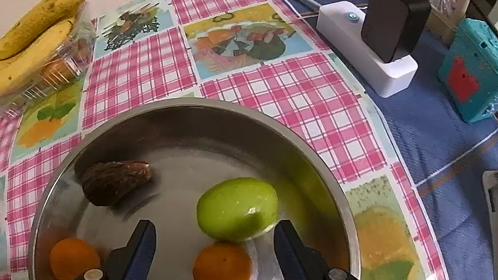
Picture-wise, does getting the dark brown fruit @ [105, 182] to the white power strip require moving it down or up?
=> Up
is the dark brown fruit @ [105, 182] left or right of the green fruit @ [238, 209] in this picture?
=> Left
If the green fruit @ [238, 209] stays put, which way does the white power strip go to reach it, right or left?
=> Left
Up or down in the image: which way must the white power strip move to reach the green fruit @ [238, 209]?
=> Down
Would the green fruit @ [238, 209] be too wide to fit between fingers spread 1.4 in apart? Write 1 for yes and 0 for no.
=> 1
